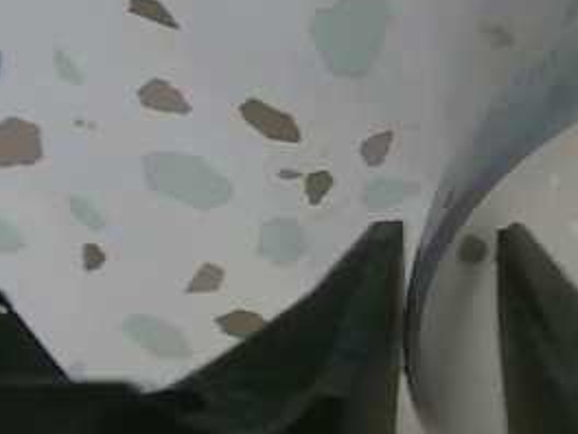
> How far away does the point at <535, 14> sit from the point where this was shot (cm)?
15.3
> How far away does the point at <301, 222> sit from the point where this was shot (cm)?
20.3
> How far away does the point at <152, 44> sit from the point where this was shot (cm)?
17.9
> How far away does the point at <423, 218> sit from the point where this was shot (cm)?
19.3
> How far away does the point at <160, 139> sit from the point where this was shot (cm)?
19.6
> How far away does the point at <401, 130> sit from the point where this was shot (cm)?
17.8
